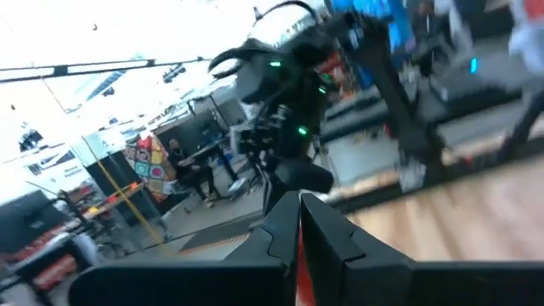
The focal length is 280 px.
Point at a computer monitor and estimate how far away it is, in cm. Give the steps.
Location: (31, 217)
Endpoints: (12, 200), (36, 238)
Apparent size = sqrt((36 - 12)^2 + (238 - 200)^2) = 45 px
True size: about 40.3 cm
Depth = focal length * true size / apparent size = 280 * 40.3 / 45 = 250.8 cm
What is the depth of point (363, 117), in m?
1.061
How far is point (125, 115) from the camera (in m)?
4.855
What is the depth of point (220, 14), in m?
3.964
